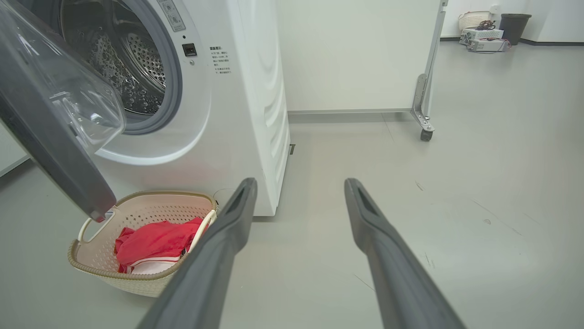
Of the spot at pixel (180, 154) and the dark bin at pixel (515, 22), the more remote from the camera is the dark bin at pixel (515, 22).
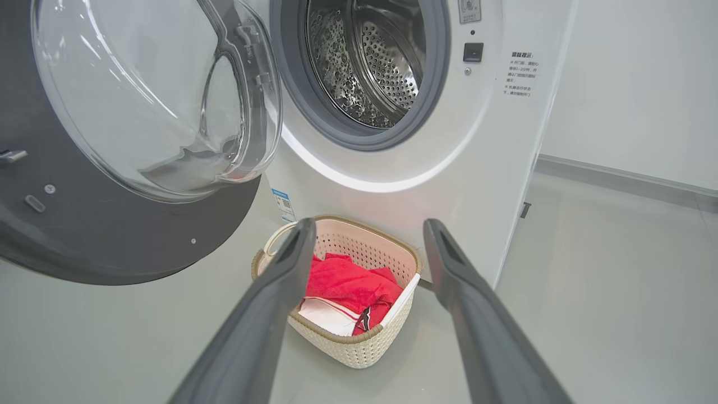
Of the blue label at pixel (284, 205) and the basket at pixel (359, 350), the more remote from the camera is the blue label.
